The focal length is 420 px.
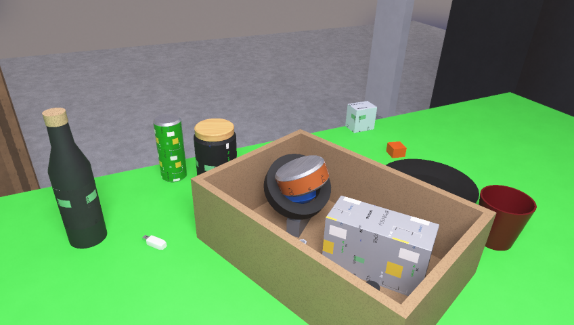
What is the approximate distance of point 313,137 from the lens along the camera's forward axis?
792 mm

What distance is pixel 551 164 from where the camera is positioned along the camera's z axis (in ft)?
3.182

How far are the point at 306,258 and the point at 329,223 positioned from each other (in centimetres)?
11.1

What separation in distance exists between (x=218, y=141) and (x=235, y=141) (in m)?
0.040

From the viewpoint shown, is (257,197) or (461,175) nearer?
(257,197)

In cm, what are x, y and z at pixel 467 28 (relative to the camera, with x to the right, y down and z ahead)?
(86.1, -64.2, 199.3)

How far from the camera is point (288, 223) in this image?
71.5 cm

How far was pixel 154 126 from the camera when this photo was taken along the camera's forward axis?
0.807m

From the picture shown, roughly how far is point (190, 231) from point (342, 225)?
280mm

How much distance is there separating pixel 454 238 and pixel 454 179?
0.264 metres

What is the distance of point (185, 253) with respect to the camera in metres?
0.684

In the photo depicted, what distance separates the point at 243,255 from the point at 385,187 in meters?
0.266

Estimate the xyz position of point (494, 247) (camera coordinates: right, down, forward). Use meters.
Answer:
(0.352, 0.144, 0.708)

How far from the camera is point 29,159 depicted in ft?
6.854

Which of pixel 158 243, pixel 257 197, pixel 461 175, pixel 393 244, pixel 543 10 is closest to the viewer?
pixel 393 244

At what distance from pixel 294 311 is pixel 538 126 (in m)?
0.943

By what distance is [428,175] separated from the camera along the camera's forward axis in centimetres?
90.8

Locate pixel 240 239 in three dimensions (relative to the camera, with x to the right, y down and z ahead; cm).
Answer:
(-6.9, 11.4, 61.7)

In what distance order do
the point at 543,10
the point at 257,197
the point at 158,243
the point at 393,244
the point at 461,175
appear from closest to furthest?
the point at 393,244
the point at 158,243
the point at 257,197
the point at 461,175
the point at 543,10

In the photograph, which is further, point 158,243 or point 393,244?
point 158,243

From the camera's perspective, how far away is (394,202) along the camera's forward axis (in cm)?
70.7

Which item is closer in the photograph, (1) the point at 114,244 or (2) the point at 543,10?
(1) the point at 114,244

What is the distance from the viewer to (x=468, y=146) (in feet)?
3.407
